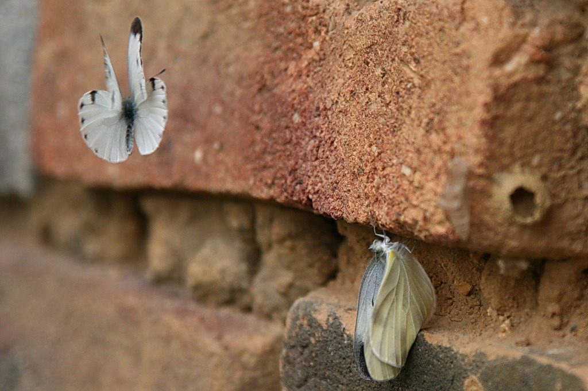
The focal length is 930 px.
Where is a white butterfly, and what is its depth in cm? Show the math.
Position in the image: (127, 112)
Opposite edges: (112, 162), (140, 19)
Apparent size = sqrt((140 - 112)^2 + (162 - 19)^2) = 146 px
Physical size ≈ 3.2 cm
Distance = focal length * physical size / apparent size = 930 * 3.2 / 146 = 20.4 cm
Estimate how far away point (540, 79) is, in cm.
17.0
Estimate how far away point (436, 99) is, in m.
0.177
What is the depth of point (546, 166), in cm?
17.1
